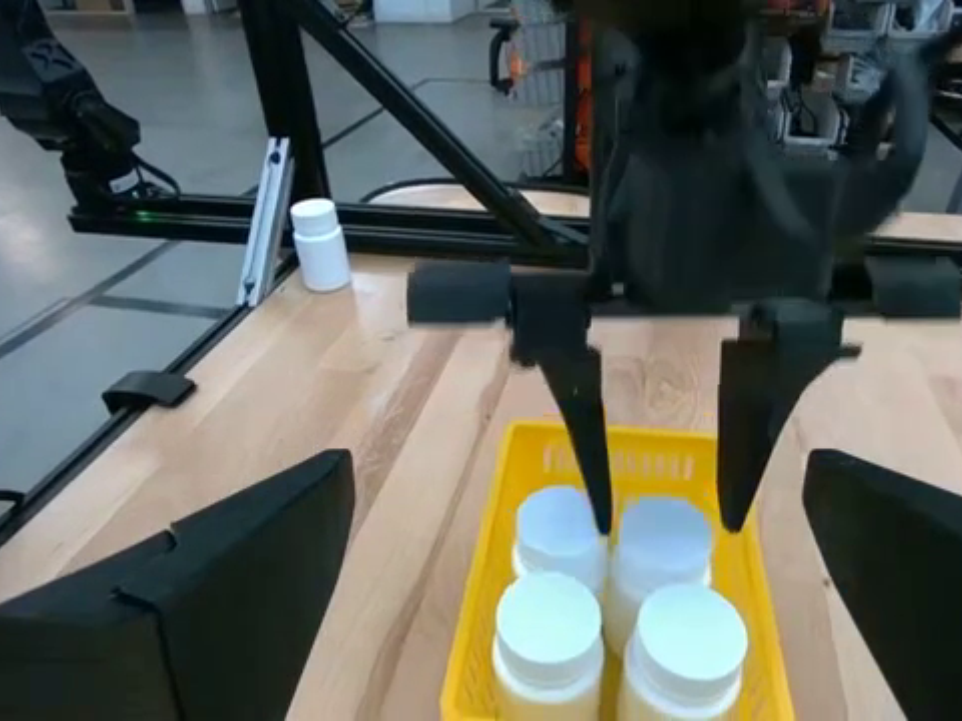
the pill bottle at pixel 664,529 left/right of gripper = Right
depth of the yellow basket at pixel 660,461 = 319 millimetres
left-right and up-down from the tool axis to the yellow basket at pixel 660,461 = Right by 61 millimetres and down by 101 millimetres
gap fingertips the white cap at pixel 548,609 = 130 millimetres
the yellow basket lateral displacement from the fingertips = Right by 61 millimetres
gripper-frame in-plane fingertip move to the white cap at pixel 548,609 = Right by 1 millimetre and down by 101 millimetres
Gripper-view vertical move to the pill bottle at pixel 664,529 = Down
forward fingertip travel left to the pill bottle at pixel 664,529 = 116 millimetres
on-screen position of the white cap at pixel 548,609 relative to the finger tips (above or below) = Below
